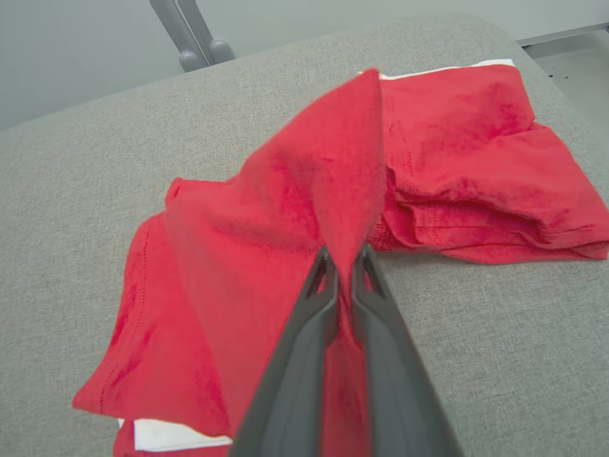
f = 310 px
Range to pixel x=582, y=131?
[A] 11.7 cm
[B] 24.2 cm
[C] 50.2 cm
[B]
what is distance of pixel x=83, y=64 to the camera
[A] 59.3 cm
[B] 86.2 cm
[A]
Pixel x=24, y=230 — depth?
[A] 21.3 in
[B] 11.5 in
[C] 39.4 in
[B]
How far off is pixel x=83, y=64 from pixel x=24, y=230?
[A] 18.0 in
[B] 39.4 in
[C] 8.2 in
[A]
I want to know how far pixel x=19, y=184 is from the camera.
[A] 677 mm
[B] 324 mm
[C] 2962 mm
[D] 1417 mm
[B]
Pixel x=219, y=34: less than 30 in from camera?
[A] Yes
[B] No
[A]
